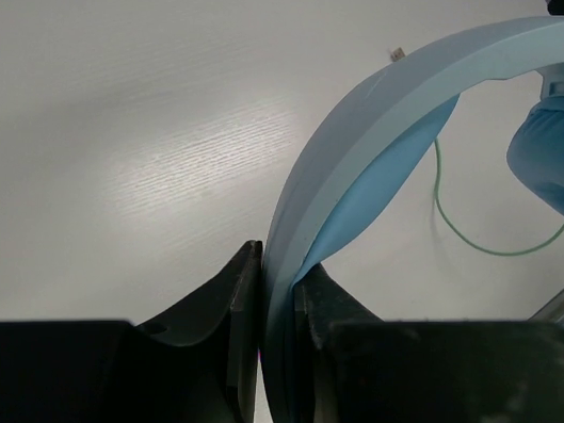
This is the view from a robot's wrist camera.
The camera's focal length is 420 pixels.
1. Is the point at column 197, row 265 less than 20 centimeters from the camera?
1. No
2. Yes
1
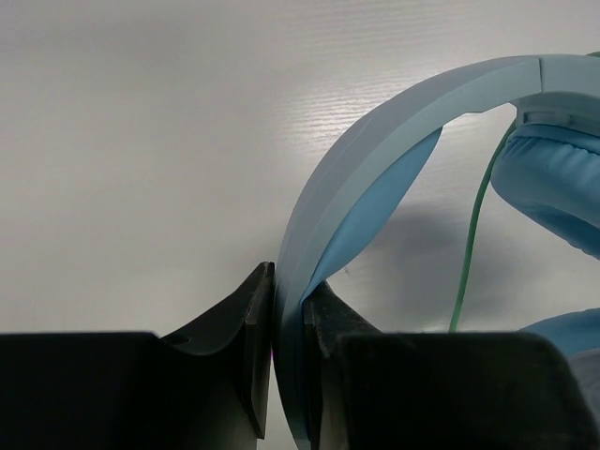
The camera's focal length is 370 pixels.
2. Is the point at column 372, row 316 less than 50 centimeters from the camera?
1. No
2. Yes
2
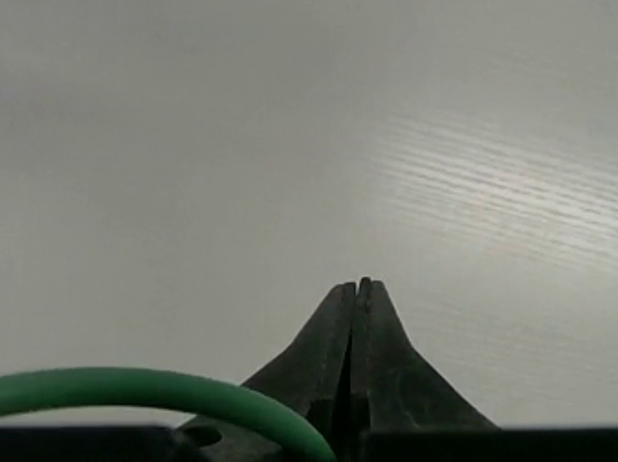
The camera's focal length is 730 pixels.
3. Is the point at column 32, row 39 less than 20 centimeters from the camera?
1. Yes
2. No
2
